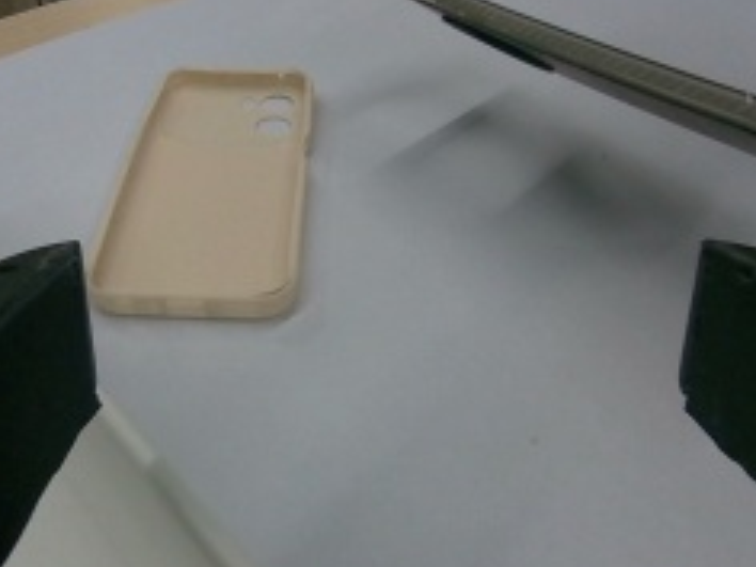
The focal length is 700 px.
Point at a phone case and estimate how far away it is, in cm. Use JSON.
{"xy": [193, 257], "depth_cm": 28.4}
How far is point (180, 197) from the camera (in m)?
0.313
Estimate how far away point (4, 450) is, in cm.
7.3
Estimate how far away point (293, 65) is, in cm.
40.8
